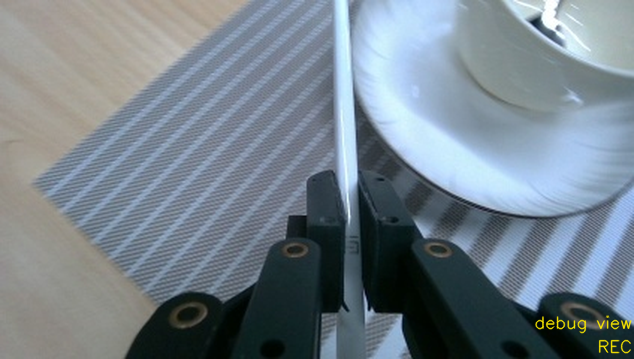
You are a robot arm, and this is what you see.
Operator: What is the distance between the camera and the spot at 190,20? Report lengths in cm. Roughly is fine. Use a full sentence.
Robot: Relative to the camera, the spot at 190,20 sits at a depth of 22 centimeters.
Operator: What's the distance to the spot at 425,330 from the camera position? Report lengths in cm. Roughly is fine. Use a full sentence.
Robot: In this image, the depth of the spot at 425,330 is roughly 7 centimeters.
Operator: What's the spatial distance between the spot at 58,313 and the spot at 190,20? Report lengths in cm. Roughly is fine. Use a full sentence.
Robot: The real-world distance between the spot at 58,313 and the spot at 190,20 is approximately 19 centimeters.
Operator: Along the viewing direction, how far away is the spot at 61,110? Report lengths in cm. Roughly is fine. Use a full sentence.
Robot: In camera coordinates, the spot at 61,110 has a depth of 19 centimeters.
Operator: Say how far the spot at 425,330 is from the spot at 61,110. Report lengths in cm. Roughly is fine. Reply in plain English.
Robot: Straight-line distance, the spot at 425,330 to the spot at 61,110: 22 centimeters.
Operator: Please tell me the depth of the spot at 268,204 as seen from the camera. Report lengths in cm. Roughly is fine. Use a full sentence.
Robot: The picture puts the spot at 268,204 at a depth of 18 centimeters.
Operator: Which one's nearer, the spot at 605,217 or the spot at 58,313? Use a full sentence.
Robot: Between the spot at 605,217 and the spot at 58,313, the one closer to the camera is the spot at 58,313.
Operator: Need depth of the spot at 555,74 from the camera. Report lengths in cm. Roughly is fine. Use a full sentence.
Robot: Seen from the camera, the spot at 555,74 lies at a depth of 14 centimeters.
